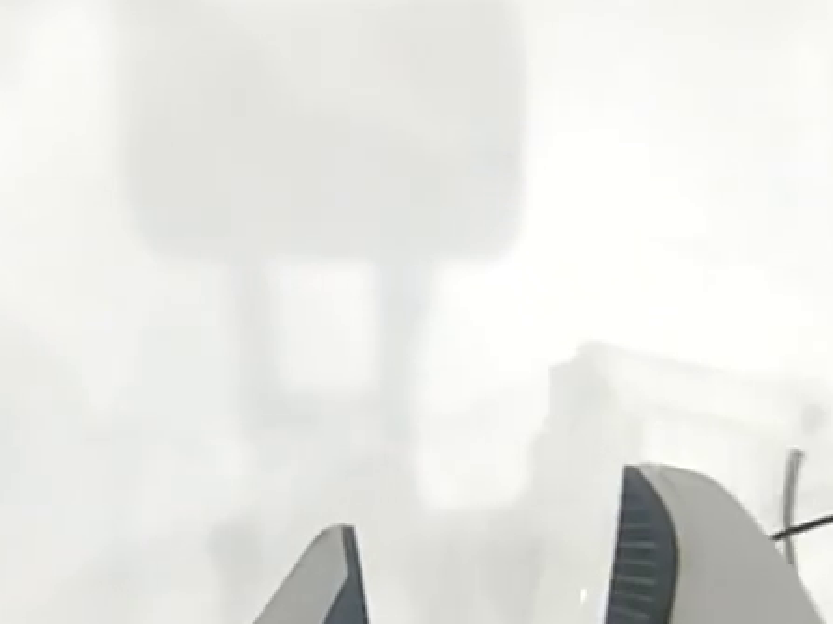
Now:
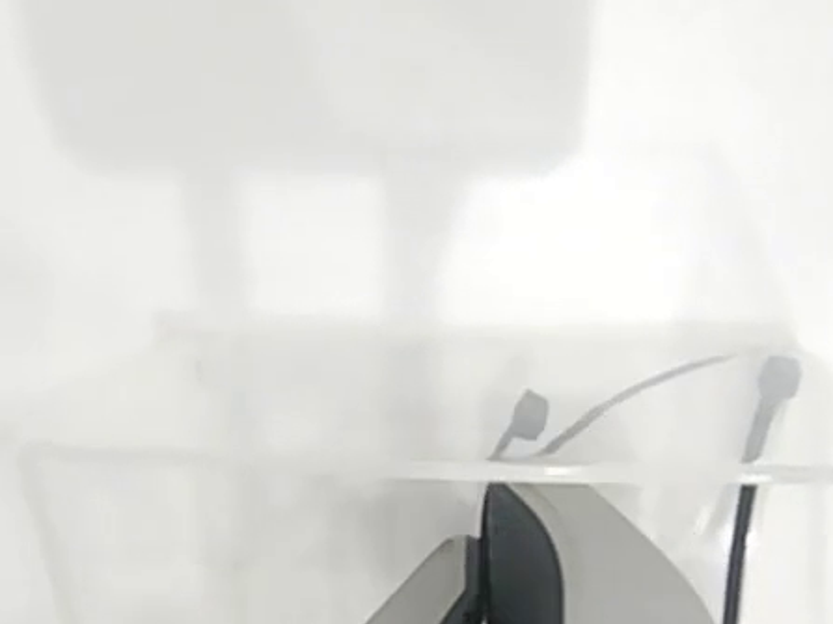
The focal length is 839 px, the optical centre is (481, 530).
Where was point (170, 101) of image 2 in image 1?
[235, 228]
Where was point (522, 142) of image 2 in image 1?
[472, 261]
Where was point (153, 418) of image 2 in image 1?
[201, 446]
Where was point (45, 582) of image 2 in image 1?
[103, 574]
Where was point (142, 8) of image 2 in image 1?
[223, 171]
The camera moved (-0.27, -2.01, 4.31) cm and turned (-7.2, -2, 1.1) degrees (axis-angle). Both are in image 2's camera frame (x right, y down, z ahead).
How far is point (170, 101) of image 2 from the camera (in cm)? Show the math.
Same point in image 1: (235, 228)
Lens distortion: small
Without the rotation = (235, 228) rotated by (7.2, 2, -1.1) degrees = (247, 111)
Shift in x = 247 − 170 = 77 px
Pixels from centre = 247 − 481 = -234 px
Depth = (focal length × move right − pixels from centre × move ahead) / shift = (839 × (-0.27) − (-234) × 4.31) / 77 = (-226.53 − (-1008.54)) / 77 = 782.01 / 77 = 10.2 cm
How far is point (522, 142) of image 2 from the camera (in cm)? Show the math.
Same point in image 1: (472, 261)
Lens distortion: small
Without the rotation = (472, 261) rotated by (7.2, 2, -1.1) degrees = (495, 139)
Shift in x = 495 − 522 = -27 px
Pixels from centre = 495 − 481 = 14 px
Depth = (focal length × move right − pixels from centre × move ahead) / shift = (839 × (-0.27) − 14 × 4.31) / (-27) = (-226.53 − 60.34) / (-27) = -286.87 / (-27) = 10.6 cm
